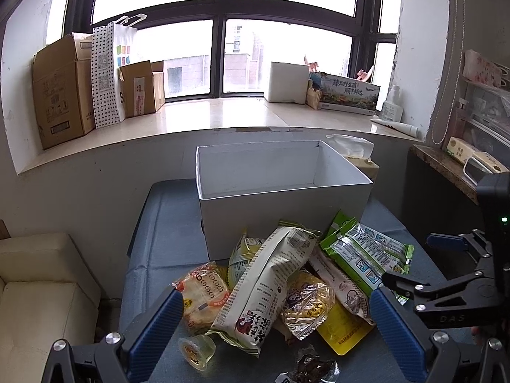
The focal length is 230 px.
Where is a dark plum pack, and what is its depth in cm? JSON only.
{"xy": [308, 380], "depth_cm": 21.5}
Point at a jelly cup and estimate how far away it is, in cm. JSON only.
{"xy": [196, 351], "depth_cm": 21.0}
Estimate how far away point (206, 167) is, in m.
0.460
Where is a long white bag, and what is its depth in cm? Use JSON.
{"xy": [264, 293], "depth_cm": 23.7}
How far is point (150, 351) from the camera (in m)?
0.070
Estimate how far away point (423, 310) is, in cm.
13.3
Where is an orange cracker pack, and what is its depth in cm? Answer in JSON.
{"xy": [201, 295], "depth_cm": 26.9}
